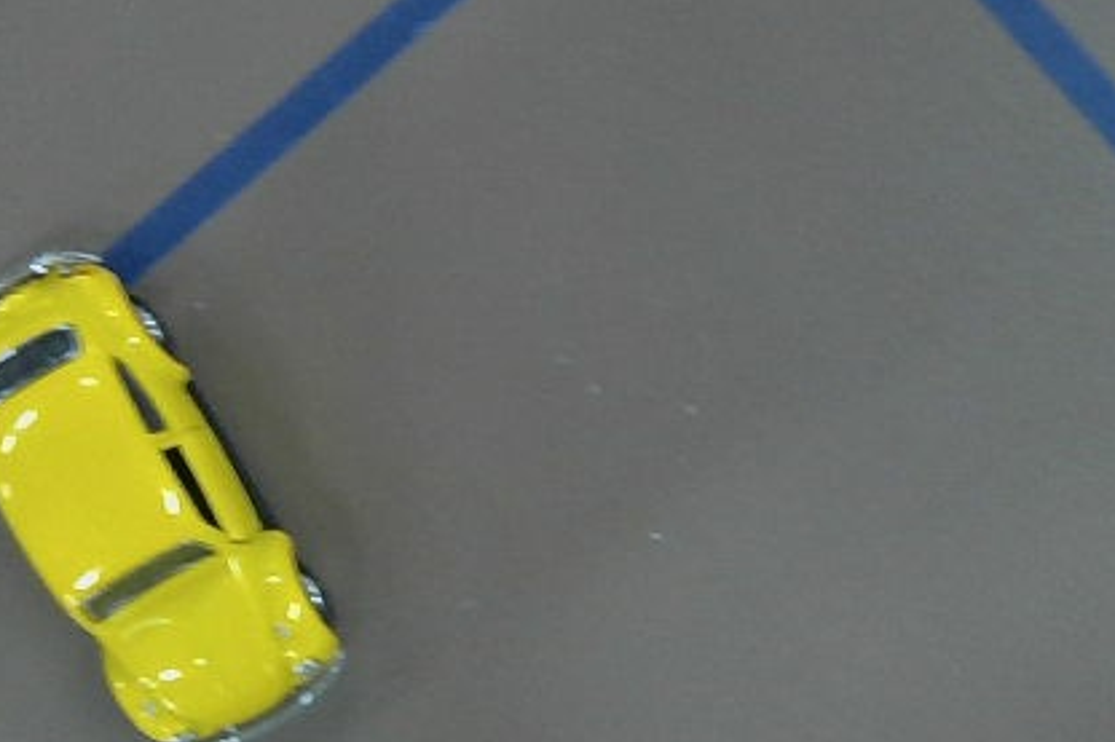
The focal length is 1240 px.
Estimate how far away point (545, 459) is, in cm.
26.2
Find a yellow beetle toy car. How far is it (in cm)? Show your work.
Pixel: (135, 512)
Edges: (30, 564), (227, 445)
Size in the image = √((227 − 30)² + (564 − 445)²) = 230 px
Real size ≈ 4.4 cm
Depth = focal length × real size ÷ size in the image = 1240 × 4.4 ÷ 230 = 23.7 cm
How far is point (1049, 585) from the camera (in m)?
0.26
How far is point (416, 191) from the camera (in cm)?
26.2
